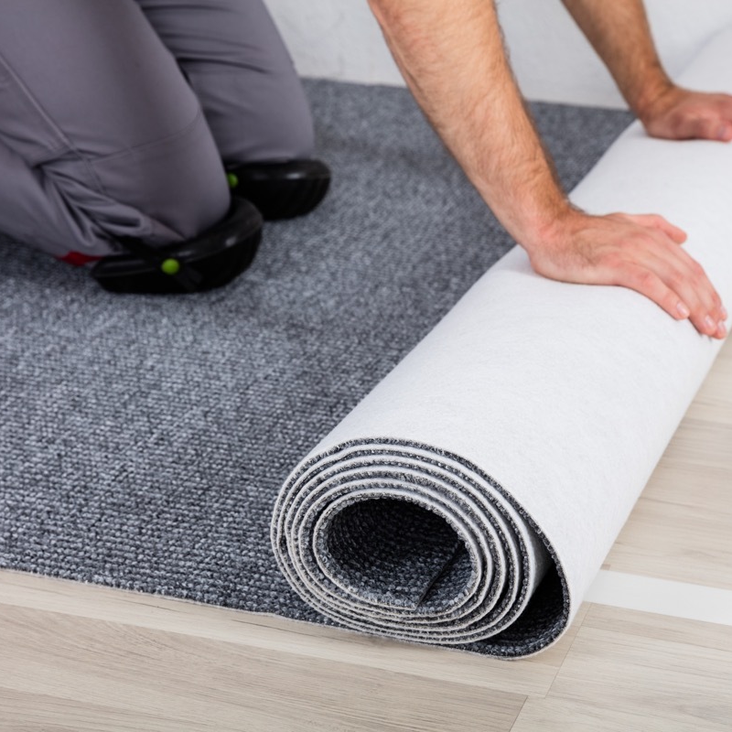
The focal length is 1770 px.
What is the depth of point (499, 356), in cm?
151.6
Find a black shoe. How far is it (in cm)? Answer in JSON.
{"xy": [187, 257], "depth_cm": 198.8}
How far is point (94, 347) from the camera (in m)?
1.914
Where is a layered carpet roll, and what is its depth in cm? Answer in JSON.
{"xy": [544, 394], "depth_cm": 148.5}
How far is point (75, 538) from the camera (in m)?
1.634
